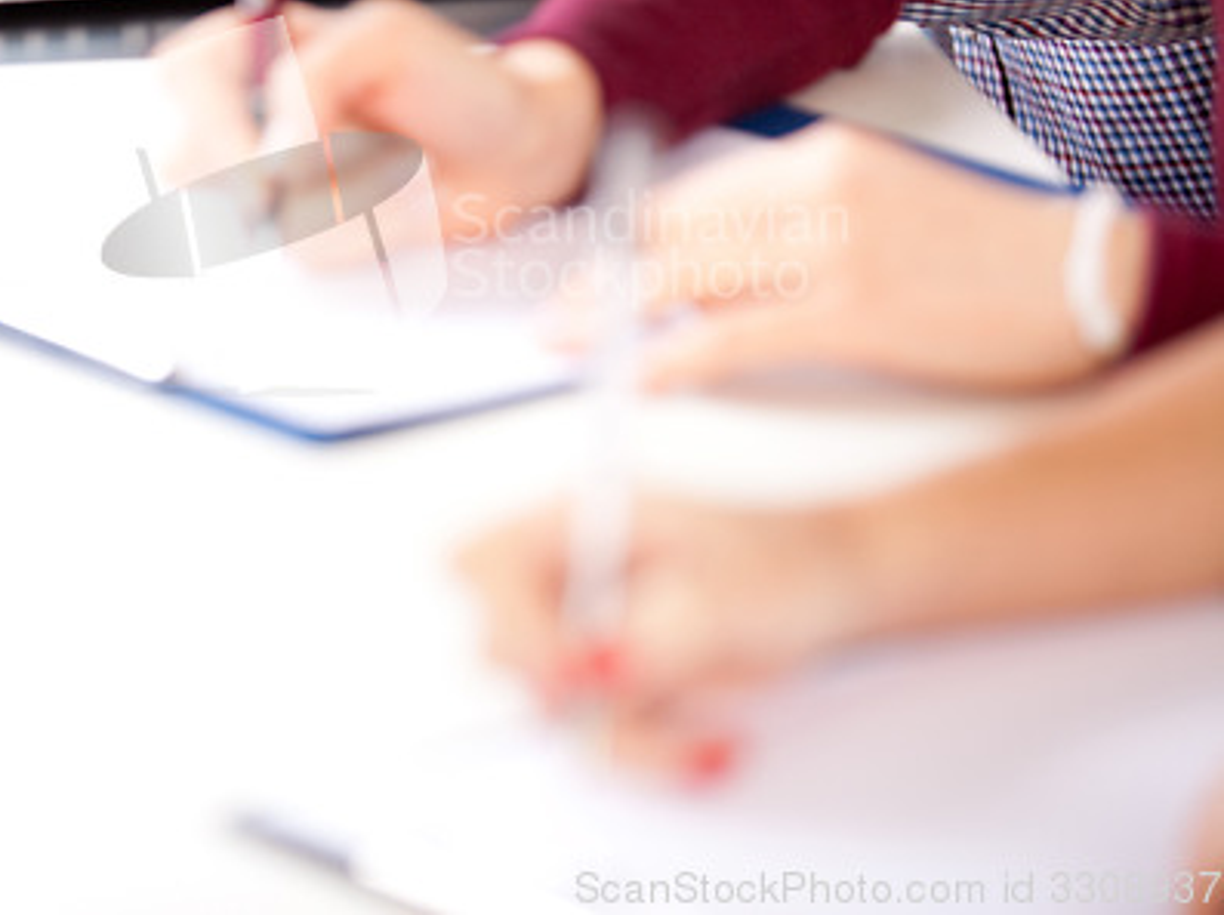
How wide must the gripper open to fit around the ballpoint pen located at (612, 398)? (Unit: cm) Answer in a sentence. Answer: The real width of the ballpoint pen located at (612, 398) is roughly 1 centimeter.
Farther one, the ballpoint pen located at (612, 398) or the white bracelet? Answer in a sentence. Answer: Of the pair the ballpoint pen located at (612, 398) and the white bracelet, the one farther out is the white bracelet.
